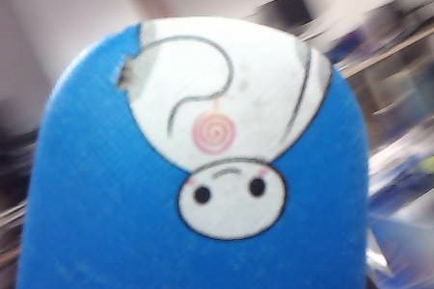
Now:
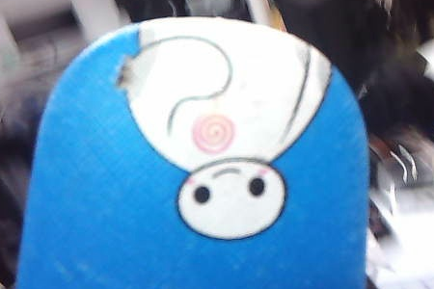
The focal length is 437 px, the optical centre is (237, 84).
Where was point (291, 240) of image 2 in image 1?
moved
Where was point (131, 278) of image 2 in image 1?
moved
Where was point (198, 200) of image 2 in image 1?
moved
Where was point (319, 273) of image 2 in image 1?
moved
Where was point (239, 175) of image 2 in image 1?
moved
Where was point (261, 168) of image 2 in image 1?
moved
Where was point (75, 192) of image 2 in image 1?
moved
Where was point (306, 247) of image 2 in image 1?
moved
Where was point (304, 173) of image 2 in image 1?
moved
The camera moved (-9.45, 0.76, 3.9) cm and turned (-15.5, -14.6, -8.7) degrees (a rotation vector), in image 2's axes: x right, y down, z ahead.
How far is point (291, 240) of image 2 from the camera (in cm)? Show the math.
Same point in image 1: it moved, so can't triangulate
Estimated depth: about 7.4 cm
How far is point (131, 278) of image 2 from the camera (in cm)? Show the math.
Same point in image 1: it moved, so can't triangulate
Estimated depth: about 7.2 cm
